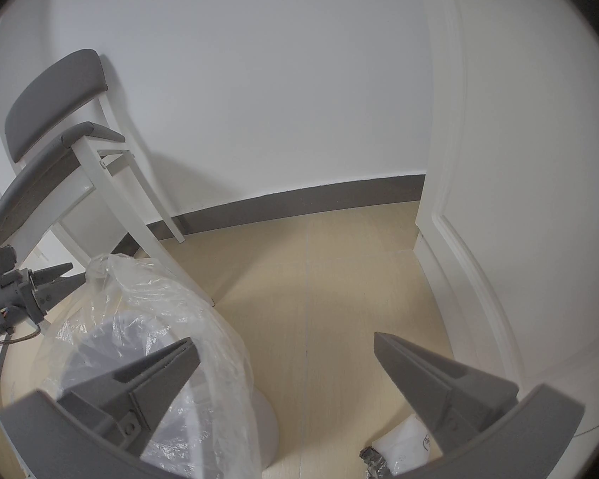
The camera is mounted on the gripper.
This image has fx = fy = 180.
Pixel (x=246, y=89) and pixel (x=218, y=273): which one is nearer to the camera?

pixel (x=246, y=89)

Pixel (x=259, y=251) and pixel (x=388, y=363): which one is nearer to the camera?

pixel (x=388, y=363)

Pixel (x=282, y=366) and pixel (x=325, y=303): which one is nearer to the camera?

pixel (x=282, y=366)

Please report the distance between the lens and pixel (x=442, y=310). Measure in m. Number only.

0.283

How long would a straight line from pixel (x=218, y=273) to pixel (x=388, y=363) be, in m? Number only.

0.487

